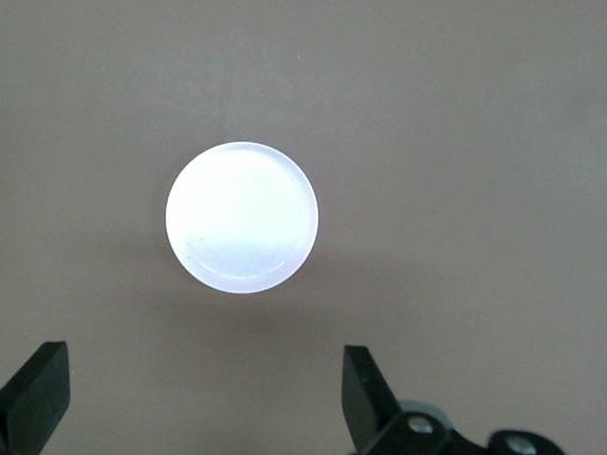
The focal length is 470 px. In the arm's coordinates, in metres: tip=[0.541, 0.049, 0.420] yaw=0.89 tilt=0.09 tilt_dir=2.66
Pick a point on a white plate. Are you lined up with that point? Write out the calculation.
White plate: pixel (242, 213)
Going straight down, the gripper lands at: (235, 223)
Error right in the image ≈ 0.009 m
Error up in the image ≈ 0.013 m
Image right, in the arm's axes = (cos(yaw), sin(yaw)) = (cos(0.89), sin(0.89)) = (0.629, 0.777)
Image up, in the arm's axes = (-sin(yaw), cos(yaw)) = (-0.777, 0.629)
Move = error right * image right + error up * image up = 0.009 * (0.629, 0.777) + 0.013 * (-0.777, 0.629) = (-0.004, 0.015) m
Target = tip + move = (0.541, 0.049) + (-0.004, 0.015) = (0.537, 0.064) m
Length of the move = sqrt((-0.004)^2 + 0.015^2) = 0.016 m
Lined up (within 0.02 m)? 0.016 < 0.02, so yes
